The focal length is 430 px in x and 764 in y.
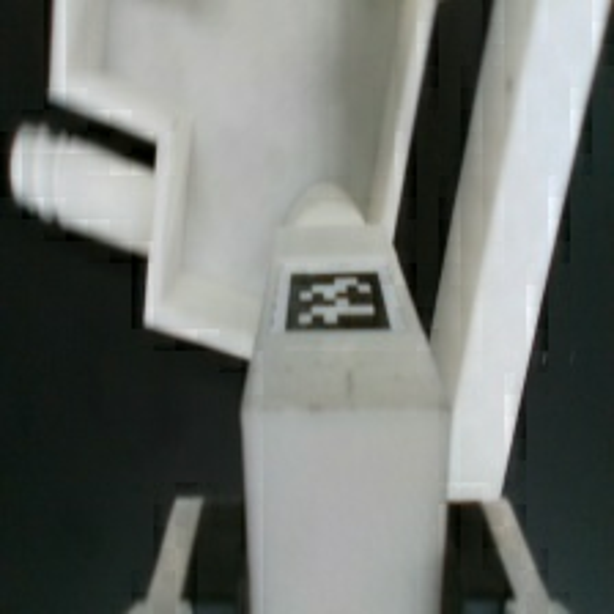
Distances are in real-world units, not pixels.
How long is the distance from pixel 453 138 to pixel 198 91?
0.09m

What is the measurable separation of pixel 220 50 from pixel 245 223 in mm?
34

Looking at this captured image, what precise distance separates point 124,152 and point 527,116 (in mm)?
129

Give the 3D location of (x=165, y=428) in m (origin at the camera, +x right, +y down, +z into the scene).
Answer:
(-0.056, 0.027, 0.167)

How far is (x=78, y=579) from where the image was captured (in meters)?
0.18

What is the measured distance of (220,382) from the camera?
0.16 meters

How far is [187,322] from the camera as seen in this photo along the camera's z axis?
0.14 meters

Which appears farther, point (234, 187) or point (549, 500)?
point (549, 500)

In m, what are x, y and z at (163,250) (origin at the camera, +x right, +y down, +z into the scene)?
(-0.047, -0.009, 0.137)

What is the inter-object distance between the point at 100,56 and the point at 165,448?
82mm

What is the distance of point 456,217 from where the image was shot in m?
0.14

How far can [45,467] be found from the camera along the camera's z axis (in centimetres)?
16.8

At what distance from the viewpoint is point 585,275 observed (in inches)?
6.41

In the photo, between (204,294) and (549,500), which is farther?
(549,500)

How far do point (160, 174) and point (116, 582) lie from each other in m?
0.10

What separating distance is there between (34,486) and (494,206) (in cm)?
17.6

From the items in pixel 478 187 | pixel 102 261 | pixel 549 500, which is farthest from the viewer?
pixel 549 500

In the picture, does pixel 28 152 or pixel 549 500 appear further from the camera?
pixel 549 500

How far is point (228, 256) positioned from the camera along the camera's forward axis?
0.16m

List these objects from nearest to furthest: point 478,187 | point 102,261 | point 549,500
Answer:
point 478,187, point 102,261, point 549,500

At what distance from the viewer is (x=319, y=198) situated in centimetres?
14.9

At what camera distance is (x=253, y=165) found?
0.497 feet

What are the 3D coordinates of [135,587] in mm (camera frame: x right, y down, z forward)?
(-71, 65, 177)
